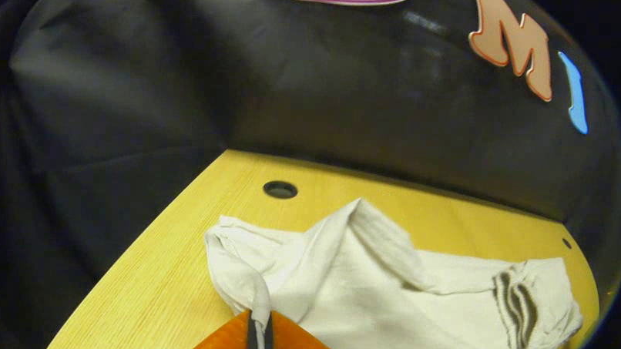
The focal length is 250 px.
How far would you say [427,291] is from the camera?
20.8cm

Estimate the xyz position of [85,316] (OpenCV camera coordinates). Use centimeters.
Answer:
(-18.5, 13.1, 10.6)

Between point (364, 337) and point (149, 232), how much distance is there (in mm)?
260

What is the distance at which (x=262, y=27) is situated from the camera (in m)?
0.31

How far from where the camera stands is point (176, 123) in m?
0.39

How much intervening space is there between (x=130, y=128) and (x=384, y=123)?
45.5cm

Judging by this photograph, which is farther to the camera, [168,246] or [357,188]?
[357,188]

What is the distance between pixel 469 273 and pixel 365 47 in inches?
14.87

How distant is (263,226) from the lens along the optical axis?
29.0 cm

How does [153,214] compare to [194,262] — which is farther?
[153,214]

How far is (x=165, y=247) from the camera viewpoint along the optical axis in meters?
0.22

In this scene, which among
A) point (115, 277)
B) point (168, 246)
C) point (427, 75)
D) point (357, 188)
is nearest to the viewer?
point (115, 277)

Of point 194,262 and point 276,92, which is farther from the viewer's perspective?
point 276,92

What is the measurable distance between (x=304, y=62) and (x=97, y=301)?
1.417ft

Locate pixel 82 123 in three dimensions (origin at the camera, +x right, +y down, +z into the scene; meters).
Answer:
(-0.400, -0.128, 0.297)

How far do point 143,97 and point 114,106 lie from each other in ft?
0.20

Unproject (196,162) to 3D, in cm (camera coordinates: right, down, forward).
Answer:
(-22.5, -3.3, 45.2)

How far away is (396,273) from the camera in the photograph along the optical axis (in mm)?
207

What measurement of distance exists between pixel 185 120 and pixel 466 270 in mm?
511

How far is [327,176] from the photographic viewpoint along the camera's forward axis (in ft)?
1.53

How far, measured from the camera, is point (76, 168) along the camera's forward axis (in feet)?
1.05

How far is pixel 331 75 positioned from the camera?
0.36 metres

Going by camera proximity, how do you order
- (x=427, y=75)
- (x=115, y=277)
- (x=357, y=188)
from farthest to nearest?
1. (x=357, y=188)
2. (x=427, y=75)
3. (x=115, y=277)
